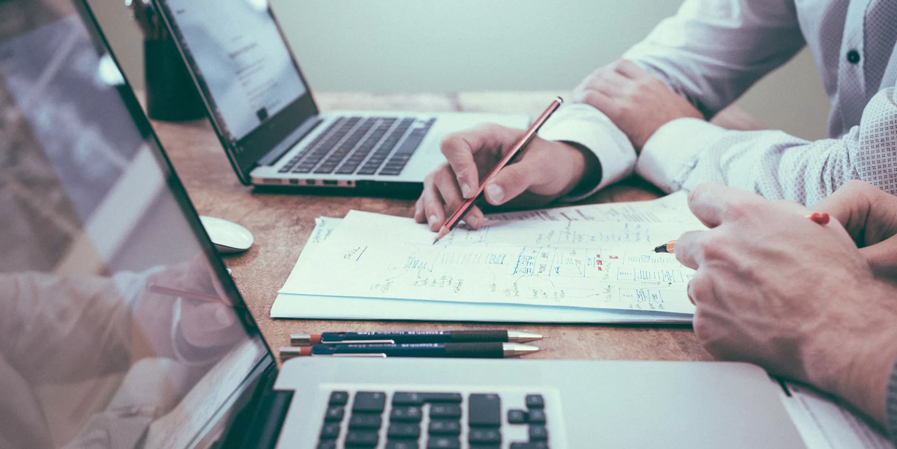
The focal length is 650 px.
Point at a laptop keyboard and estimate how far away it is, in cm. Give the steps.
Location: (361, 147)
Edges: (278, 170), (432, 124)
Apparent size = sqrt((432 - 278)**2 + (170 - 124)**2) = 161 px
Actual size ~ 15.1 cm
Depth = focal length * actual size / apparent size = 650 * 15.1 / 161 = 61.0 cm
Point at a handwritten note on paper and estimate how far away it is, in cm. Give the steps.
Location: (500, 265)
Edges: (306, 261), (690, 272)
Apparent size = sqrt((690 - 306)**2 + (272 - 261)**2) = 384 px
Actual size ~ 24.3 cm
Depth = focal length * actual size / apparent size = 650 * 24.3 / 384 = 41.1 cm
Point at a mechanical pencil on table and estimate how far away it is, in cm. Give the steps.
Location: (413, 350)
Edges: (280, 350), (538, 348)
Apparent size = sqrt((538 - 280)**2 + (350 - 348)**2) = 258 px
Actual size ~ 13.2 cm
Depth = focal length * actual size / apparent size = 650 * 13.2 / 258 = 33.3 cm
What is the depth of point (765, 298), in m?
0.32
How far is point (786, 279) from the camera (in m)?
0.32
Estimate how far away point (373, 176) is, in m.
0.54
